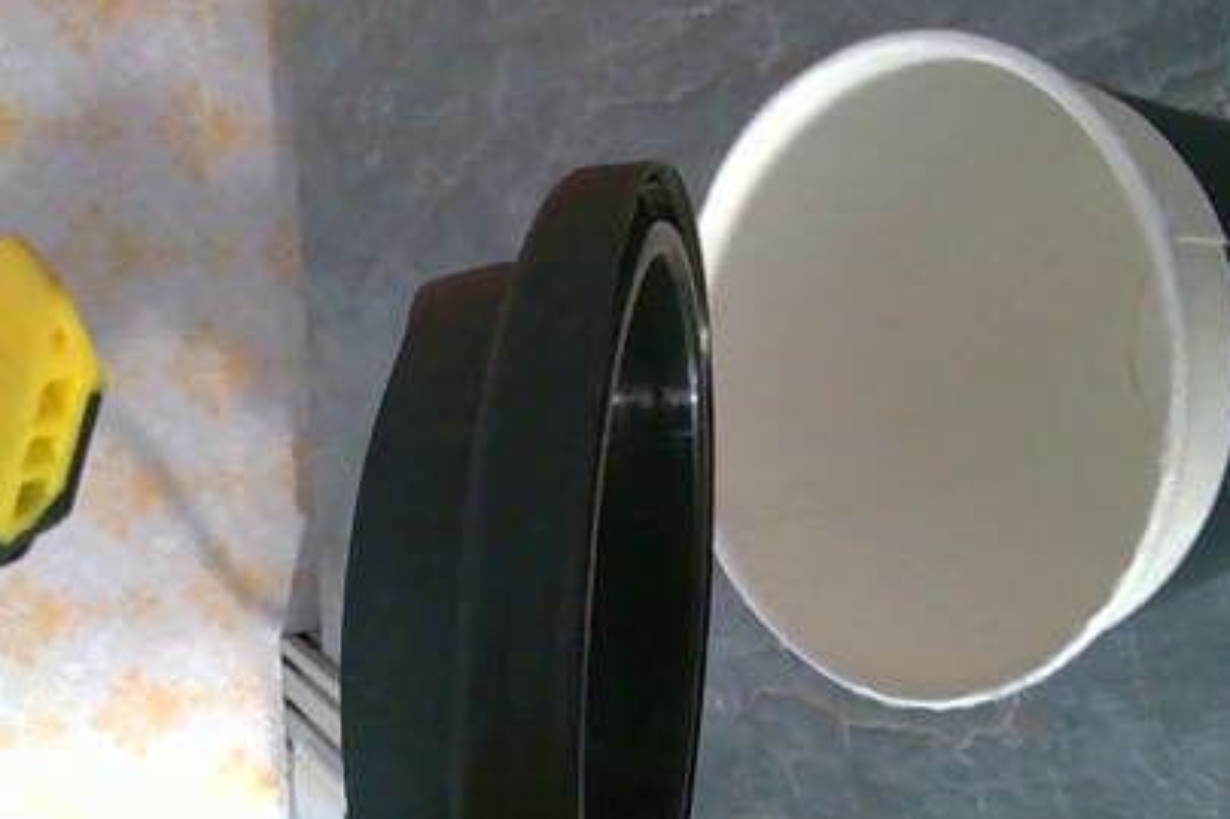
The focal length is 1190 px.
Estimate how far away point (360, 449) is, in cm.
62.5
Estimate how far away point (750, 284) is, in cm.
17.2
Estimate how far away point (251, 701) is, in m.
0.796
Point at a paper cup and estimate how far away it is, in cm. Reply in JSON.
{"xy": [1067, 245], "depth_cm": 13.2}
